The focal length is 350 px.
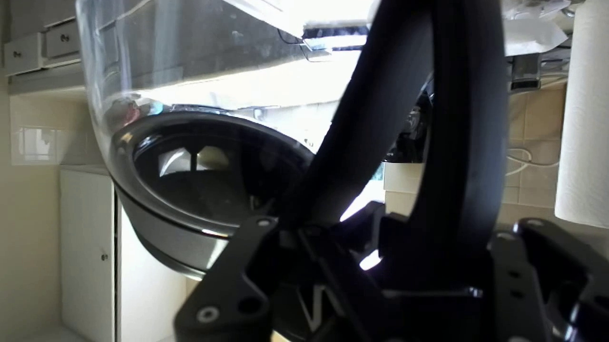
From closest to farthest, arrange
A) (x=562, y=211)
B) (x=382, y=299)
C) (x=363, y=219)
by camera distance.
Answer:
1. (x=382, y=299)
2. (x=363, y=219)
3. (x=562, y=211)

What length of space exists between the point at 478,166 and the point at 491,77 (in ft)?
0.08

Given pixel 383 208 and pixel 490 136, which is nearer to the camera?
pixel 490 136

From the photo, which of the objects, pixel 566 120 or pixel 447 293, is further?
pixel 566 120

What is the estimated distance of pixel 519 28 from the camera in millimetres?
443

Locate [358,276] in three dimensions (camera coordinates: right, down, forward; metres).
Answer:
(0.013, 0.028, 0.093)

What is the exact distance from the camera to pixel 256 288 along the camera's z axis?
0.09m

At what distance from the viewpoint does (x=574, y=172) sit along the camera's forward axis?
0.46 m

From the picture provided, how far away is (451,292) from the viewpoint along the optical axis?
0.09 m

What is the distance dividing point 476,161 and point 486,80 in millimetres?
22

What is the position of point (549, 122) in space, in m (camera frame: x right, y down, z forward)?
(0.796, -0.166, 1.149)

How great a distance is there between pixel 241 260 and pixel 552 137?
133.0 cm

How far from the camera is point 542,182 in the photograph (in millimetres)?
1150

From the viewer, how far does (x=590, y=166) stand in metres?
0.44

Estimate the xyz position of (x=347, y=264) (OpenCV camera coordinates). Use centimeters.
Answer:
(1.1, 2.6, 10.0)

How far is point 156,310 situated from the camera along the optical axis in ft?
7.78

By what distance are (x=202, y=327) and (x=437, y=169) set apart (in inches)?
2.92

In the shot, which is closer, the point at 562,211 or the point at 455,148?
the point at 455,148

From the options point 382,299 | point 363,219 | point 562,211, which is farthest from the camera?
point 562,211

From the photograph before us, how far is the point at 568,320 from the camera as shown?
0.10 m

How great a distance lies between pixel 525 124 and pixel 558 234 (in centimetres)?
128.0

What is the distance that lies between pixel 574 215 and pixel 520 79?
0.961 feet

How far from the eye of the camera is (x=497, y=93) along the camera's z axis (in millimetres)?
92
